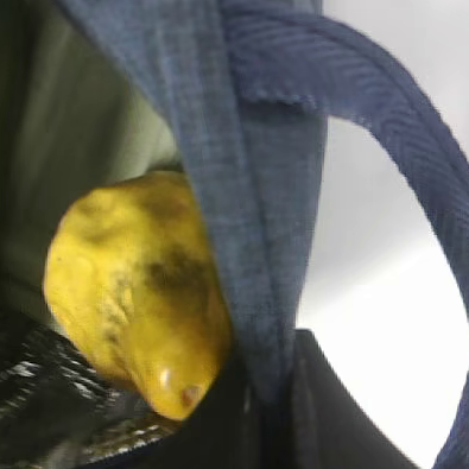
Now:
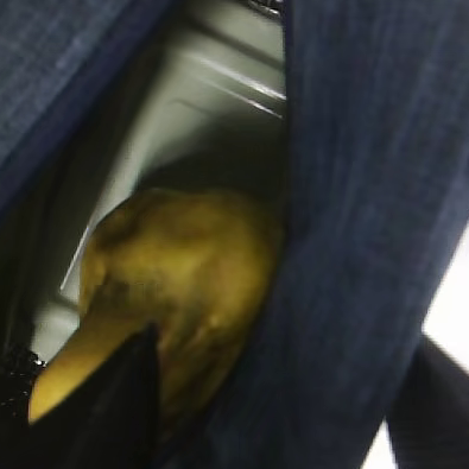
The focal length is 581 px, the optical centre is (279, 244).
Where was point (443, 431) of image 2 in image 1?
on the gripper
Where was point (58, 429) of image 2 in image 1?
on the gripper
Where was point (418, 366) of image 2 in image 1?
on the gripper
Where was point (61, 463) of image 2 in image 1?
on the gripper
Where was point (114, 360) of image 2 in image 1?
on the gripper
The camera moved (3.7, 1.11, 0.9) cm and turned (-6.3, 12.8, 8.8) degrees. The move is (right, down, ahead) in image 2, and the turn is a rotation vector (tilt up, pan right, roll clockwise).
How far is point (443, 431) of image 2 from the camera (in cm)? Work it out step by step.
In image 1: it moves with the camera, so can't triangulate
Depth by eye ≈ 9.0 cm
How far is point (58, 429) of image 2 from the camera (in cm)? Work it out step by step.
In image 1: it moves with the camera, so can't triangulate
Depth by eye ≈ 8.2 cm
